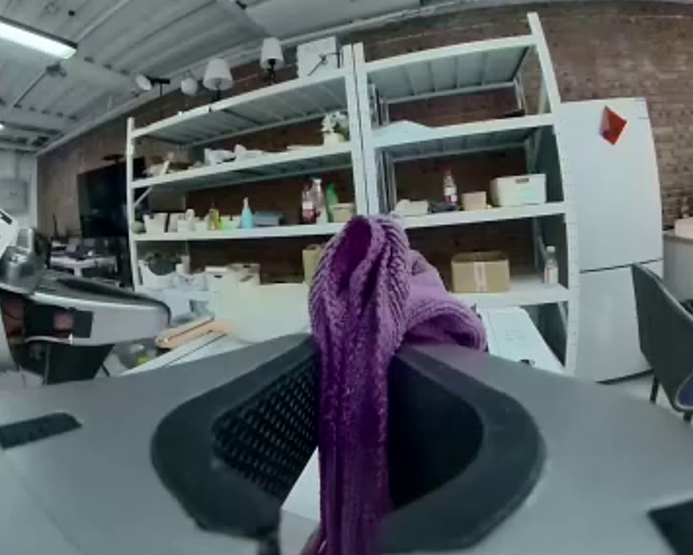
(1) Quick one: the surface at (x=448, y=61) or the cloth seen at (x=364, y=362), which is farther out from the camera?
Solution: The surface at (x=448, y=61)
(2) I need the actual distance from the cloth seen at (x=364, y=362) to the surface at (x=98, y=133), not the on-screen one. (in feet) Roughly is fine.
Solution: 16 feet
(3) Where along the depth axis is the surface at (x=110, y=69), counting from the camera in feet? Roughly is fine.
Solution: 8 feet
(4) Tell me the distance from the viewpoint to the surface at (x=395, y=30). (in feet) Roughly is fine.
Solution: 6 feet
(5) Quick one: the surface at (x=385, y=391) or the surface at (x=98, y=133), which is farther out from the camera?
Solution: The surface at (x=98, y=133)
